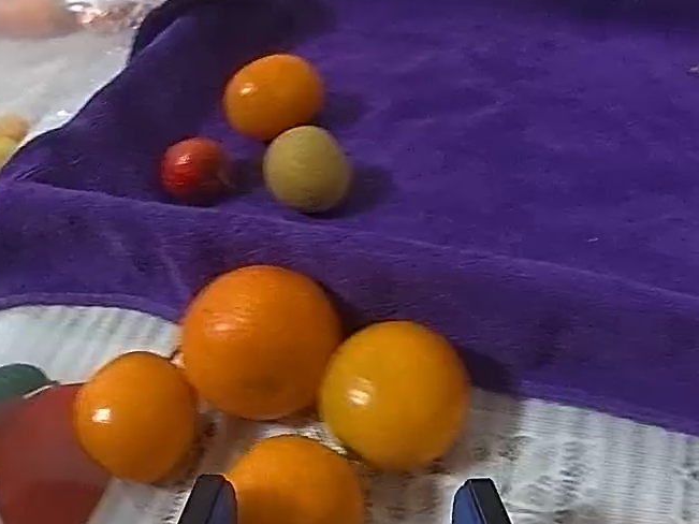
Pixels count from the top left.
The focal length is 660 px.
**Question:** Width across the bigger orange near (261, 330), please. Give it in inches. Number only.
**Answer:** 1.4

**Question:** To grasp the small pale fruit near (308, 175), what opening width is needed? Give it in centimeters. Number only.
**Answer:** 2.5

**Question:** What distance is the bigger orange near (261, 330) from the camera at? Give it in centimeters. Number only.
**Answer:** 14.8

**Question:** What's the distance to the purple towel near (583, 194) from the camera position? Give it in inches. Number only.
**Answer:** 7.9

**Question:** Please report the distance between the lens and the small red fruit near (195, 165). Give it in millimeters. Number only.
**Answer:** 213

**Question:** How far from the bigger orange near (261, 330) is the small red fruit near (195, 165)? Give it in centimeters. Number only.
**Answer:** 9.0

